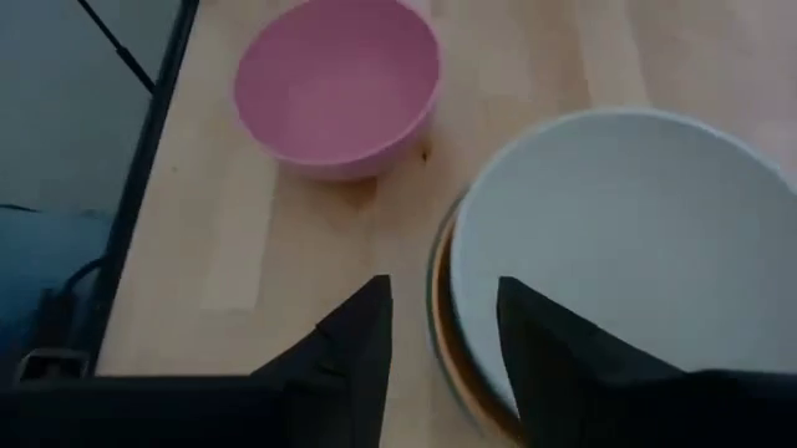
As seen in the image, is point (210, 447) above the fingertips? no
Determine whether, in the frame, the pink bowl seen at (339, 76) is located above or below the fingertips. above
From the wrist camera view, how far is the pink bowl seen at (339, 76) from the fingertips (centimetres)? 27.8
